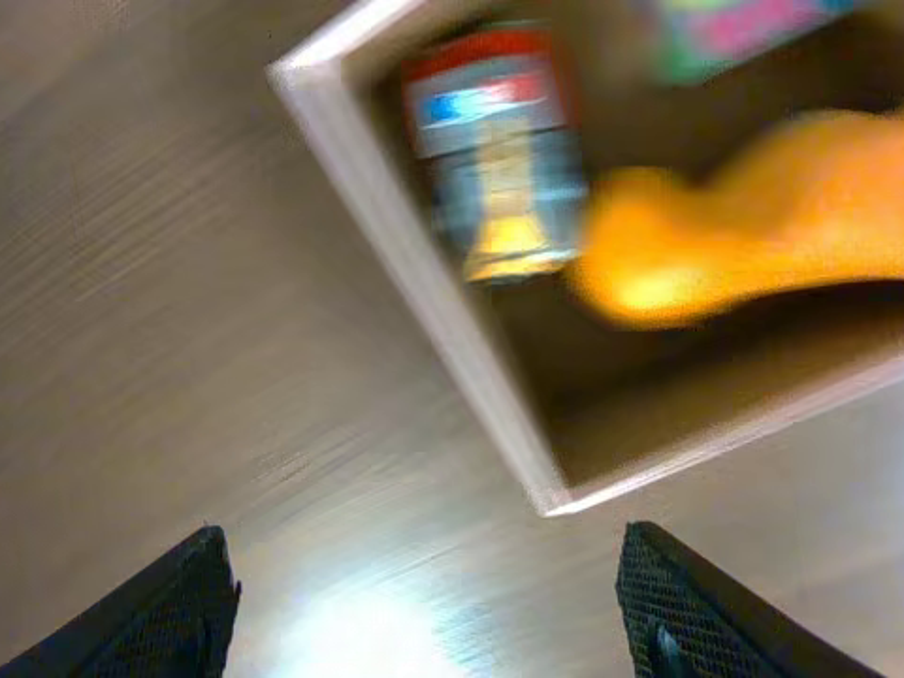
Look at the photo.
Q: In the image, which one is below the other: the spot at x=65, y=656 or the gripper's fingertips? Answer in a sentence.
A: In the image, the spot at x=65, y=656 is below the gripper's fingertips.
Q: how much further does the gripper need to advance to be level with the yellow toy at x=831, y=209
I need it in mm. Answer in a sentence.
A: Looking down the gripper's axis, the fingertips are behind the yellow toy at x=831, y=209 by 130 millimeters.
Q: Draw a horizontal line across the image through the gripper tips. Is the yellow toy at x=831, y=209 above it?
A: Yes.
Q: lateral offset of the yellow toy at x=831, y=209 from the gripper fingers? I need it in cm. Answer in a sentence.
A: Relative to the jaws, the side-to-side position of the yellow toy at x=831, y=209 is 13.3 centimeters to the right.
